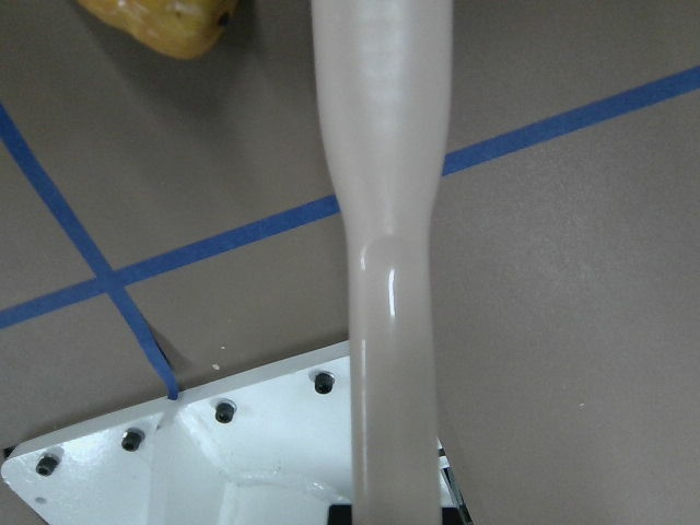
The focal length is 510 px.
distance camera the spot at x=193, y=466
~11in

Which is nearer to us in this shot, the spot at x=264, y=325 or the spot at x=74, y=72?
the spot at x=74, y=72

20in — is the spot at x=266, y=407 closer than that to the camera?
yes

